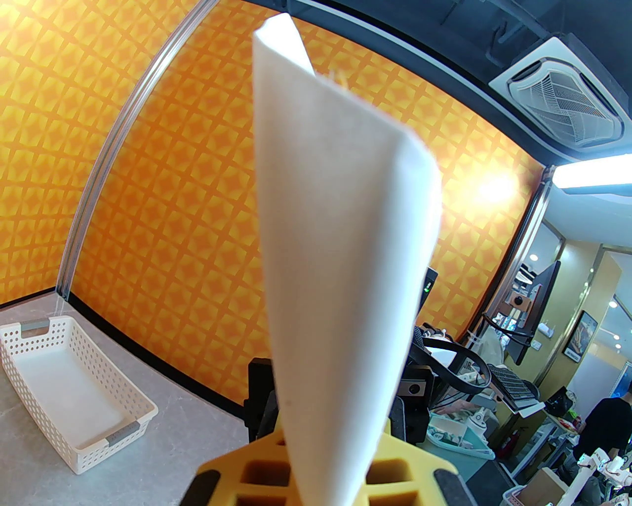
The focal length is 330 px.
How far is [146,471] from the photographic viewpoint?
1.343 ft

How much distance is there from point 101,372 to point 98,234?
0.39 meters

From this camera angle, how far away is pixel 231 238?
71.8cm

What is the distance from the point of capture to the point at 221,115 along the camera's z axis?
0.68 meters

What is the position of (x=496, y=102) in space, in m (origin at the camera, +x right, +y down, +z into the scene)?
(1.292, -1.155, 1.900)

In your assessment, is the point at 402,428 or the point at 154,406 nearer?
the point at 402,428

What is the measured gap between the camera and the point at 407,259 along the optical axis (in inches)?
1.70

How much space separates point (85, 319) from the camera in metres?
0.68

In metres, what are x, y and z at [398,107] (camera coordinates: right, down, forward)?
(0.184, -0.353, 0.676)

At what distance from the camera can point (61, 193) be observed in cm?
58.5

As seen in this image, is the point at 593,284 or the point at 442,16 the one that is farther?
the point at 593,284

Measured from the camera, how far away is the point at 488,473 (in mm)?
2165

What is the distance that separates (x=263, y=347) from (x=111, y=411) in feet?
1.26

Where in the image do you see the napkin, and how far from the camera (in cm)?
(335,272), 4.4 cm

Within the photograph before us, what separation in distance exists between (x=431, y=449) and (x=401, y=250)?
32.47 inches

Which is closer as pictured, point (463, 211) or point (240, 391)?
point (463, 211)

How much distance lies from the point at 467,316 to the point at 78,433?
855mm

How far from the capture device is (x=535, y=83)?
1.43 m
